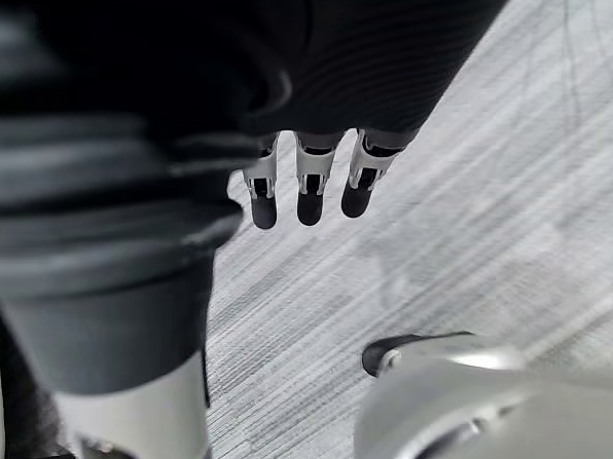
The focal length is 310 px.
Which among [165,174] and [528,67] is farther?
[528,67]

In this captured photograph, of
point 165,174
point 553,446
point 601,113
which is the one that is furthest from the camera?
point 601,113

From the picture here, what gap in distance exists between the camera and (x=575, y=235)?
0.460m

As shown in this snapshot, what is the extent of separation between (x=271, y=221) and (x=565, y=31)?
615 mm

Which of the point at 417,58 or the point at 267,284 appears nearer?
the point at 417,58

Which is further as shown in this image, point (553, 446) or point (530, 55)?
point (530, 55)

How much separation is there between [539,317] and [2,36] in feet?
1.875

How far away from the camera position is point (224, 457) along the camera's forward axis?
1.777ft

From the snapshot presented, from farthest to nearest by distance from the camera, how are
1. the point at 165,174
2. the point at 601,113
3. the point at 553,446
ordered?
the point at 601,113 → the point at 553,446 → the point at 165,174

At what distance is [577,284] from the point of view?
1.473 ft

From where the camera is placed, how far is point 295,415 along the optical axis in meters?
0.519

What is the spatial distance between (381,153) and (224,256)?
527 millimetres

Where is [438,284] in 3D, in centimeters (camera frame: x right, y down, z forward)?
(20.2, 8.6, 49.2)

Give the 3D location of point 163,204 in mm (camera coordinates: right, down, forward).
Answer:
(-24, -4, 51)

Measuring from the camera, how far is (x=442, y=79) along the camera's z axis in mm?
73

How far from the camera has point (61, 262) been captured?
44 mm

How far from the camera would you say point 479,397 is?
14.4cm

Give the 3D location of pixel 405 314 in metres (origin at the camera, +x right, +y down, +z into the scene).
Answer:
(0.155, 0.135, 0.498)

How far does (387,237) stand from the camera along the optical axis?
52.6 cm

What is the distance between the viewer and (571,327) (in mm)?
442

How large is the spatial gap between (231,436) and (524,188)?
63.2 centimetres

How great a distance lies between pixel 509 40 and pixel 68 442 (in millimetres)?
1155

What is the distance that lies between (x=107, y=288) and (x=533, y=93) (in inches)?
24.86
